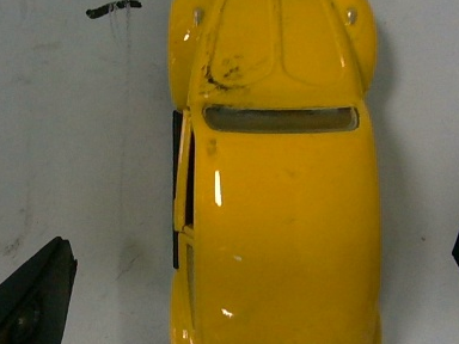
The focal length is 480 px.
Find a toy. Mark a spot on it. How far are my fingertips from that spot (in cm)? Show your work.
Where the fingertips would meet: pixel (243, 241), depth ≈ 10.0 cm
Toy: pixel (275, 320), depth ≈ 8.5 cm
Forward = object depth - fingertip depth = 8.5 - 10.0 = -1.5 cm
Right of the fingertips ≈ 0.5 cm
Down from the fingertips ≈ 1.1 cm
Distance = √(forward² + right² + down²) = √((-1.5)² + 0.5² + 1.1²) = 1.9 cm
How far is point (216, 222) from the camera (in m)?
0.09
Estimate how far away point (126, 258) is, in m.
0.12
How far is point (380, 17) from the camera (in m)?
0.13
